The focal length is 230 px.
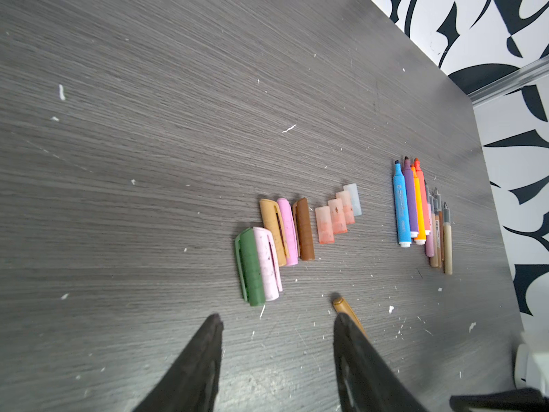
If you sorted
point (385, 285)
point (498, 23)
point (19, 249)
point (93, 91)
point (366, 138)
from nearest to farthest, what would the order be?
point (19, 249) < point (93, 91) < point (385, 285) < point (366, 138) < point (498, 23)

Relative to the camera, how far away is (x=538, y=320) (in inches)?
22.35

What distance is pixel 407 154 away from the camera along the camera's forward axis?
15.53 inches

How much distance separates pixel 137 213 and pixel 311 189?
16.7 cm

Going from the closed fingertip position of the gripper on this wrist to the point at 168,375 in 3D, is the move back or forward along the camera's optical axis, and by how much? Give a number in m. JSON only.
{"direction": "back", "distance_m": 0.031}

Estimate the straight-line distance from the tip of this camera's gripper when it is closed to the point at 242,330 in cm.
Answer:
10.5

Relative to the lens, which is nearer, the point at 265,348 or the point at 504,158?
the point at 265,348

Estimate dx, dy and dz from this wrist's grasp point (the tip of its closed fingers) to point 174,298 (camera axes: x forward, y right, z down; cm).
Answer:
(6.9, -7.1, 1.3)

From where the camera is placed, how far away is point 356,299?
0.262 m

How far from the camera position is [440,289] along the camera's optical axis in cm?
36.8

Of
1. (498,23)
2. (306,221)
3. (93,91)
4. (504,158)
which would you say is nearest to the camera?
(93,91)

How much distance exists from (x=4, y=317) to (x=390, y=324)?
33.6cm

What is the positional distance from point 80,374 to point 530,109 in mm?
1001

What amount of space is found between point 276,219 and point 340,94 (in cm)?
21.2

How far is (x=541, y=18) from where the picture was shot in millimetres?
495

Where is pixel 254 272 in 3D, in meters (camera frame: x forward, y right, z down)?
(0.190, -0.016, 0.050)

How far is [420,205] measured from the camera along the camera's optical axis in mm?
354

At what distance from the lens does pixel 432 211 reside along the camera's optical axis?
0.380 metres

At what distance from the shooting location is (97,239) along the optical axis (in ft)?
0.485

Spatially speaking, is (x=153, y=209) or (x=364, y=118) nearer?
(x=153, y=209)

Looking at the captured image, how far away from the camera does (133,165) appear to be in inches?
6.52

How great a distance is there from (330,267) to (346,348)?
6.90 inches

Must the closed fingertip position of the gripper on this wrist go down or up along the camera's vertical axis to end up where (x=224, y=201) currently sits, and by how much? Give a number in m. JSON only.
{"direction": "up", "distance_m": 0.051}

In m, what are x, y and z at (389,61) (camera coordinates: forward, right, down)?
(0.425, 0.217, -0.257)

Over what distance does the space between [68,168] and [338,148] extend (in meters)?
0.264

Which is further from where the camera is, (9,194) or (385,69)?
(385,69)

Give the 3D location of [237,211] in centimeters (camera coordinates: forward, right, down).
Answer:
(20.3, -3.2, 0.4)
